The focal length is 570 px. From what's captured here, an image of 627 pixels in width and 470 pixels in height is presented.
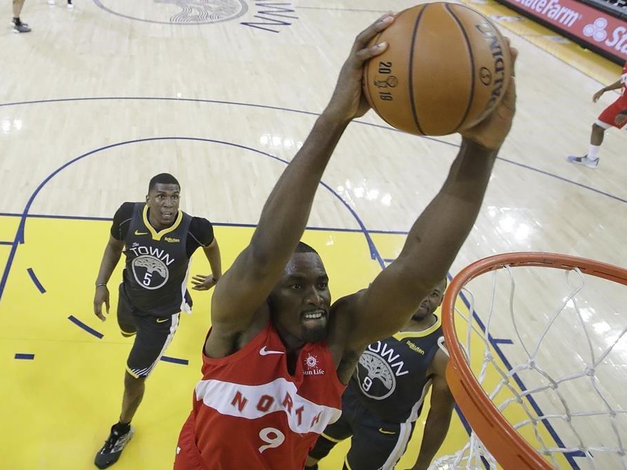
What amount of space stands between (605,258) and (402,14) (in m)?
5.41

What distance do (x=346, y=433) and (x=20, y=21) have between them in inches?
387

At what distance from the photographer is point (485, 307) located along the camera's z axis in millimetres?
5140

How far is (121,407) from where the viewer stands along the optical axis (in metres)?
3.81

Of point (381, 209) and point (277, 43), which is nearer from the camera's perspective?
point (381, 209)

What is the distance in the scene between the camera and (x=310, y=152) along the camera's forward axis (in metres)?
1.43

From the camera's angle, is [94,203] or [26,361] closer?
[26,361]

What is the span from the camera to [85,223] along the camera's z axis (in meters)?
5.48

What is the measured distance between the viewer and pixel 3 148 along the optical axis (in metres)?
6.62

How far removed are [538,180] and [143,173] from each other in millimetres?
4896

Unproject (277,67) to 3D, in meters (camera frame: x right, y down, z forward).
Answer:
(-0.61, -2.84, 9.75)

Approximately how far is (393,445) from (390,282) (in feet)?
5.47

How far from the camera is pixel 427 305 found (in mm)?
2968

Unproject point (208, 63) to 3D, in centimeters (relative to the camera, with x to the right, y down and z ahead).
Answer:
(-175, -288, 963)

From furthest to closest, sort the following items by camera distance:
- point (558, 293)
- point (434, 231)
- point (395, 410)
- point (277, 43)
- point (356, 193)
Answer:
1. point (277, 43)
2. point (356, 193)
3. point (558, 293)
4. point (395, 410)
5. point (434, 231)

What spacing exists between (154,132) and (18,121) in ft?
5.54

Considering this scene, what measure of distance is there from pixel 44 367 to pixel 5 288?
964 millimetres

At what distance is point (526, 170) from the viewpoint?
7604 millimetres

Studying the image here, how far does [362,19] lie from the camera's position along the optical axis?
1293 cm

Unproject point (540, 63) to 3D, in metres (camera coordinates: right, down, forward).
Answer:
(4.63, -3.49, 11.57)

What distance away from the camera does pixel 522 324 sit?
5047 millimetres

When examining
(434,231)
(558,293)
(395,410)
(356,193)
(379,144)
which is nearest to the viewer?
(434,231)

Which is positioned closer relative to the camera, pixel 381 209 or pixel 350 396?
pixel 350 396
